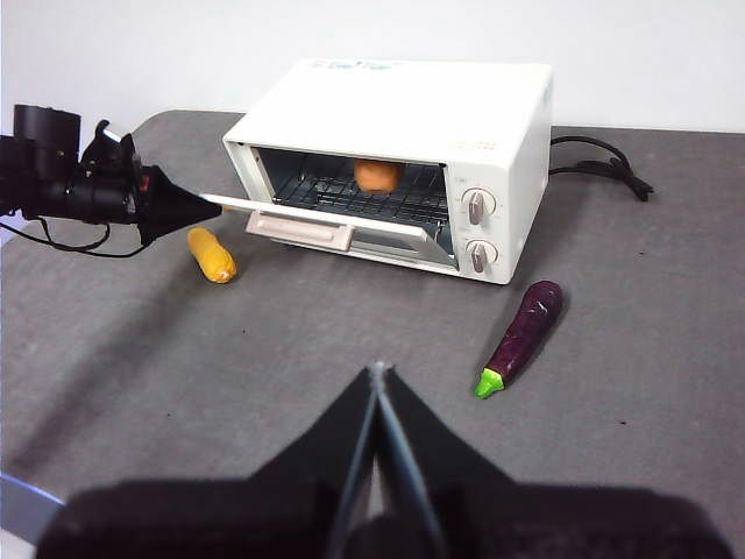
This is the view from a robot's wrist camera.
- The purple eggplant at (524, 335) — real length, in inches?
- Approximately 6.0 in
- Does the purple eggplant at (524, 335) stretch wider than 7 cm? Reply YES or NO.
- NO
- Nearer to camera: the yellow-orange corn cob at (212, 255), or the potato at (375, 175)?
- The potato
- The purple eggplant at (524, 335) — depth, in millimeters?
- Approximately 578 mm
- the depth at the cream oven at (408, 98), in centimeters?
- Approximately 63.3 cm
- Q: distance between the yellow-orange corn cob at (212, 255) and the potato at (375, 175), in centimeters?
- Approximately 28.3 cm
